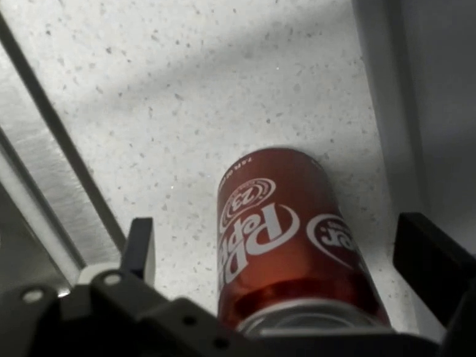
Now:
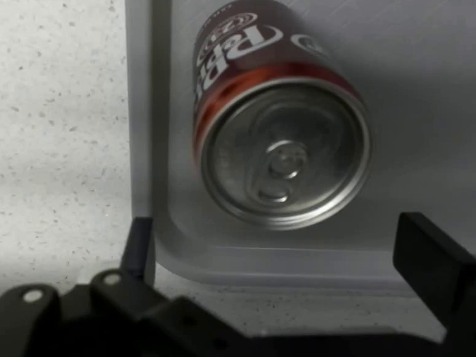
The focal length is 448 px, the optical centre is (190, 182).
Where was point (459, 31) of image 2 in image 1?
out of view
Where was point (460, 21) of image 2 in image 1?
out of view
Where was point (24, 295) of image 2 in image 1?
on the gripper
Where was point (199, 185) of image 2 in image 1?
out of view
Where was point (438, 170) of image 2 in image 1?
out of view
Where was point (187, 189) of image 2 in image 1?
hidden
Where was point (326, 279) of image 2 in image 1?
out of view
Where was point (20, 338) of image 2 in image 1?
on the gripper
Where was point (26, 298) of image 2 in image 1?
on the gripper
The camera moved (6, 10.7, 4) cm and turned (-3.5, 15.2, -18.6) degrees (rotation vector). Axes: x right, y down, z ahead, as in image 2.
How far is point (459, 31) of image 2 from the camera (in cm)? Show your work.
Match in image 1: out of view, so can't triangulate
Estimated depth ≈ 21.8 cm
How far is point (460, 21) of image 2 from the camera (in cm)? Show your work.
Match in image 1: out of view, so can't triangulate
Estimated depth ≈ 21.5 cm
